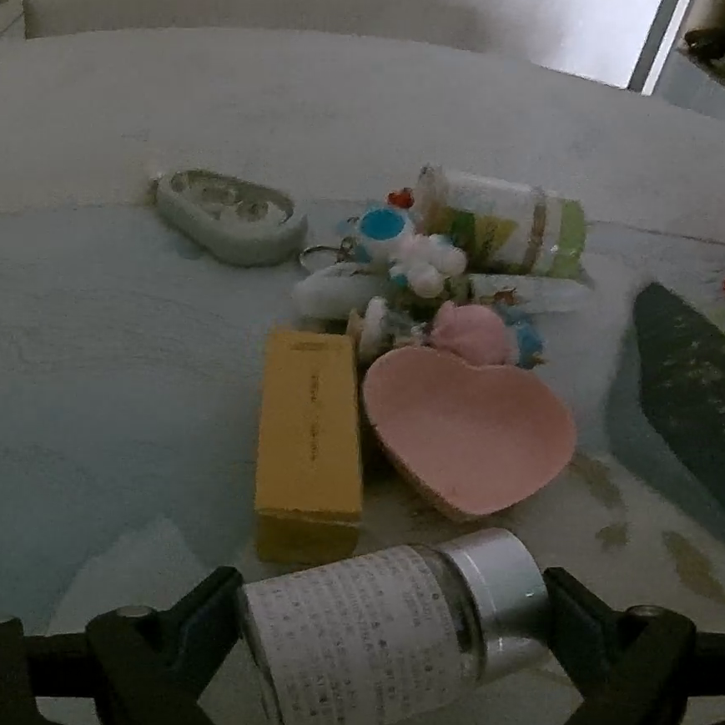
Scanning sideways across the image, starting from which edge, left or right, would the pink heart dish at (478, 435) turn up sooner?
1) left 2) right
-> 2
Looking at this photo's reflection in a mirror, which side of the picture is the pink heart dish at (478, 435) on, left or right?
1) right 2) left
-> 2
